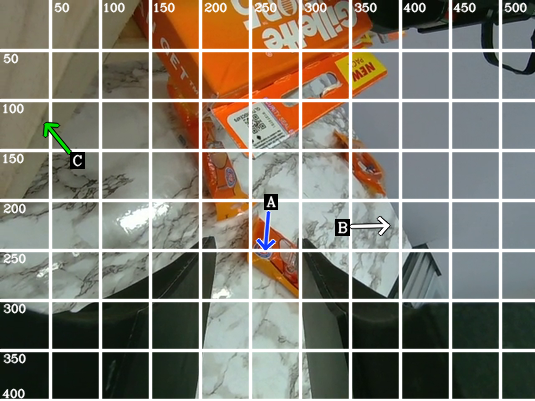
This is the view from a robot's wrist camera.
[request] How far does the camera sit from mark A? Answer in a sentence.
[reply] By my estimate, mark A is 40.9 cm from the camera.
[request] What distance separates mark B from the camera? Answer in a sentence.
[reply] In this image, the depth of mark B is roughly 72.4 cm.
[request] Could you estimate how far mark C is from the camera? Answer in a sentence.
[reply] In camera coordinates, mark C has a depth of 14.9 cm.
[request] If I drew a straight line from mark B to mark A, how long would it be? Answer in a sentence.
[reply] Mark B and mark A sit about 41.3 cm from each other.
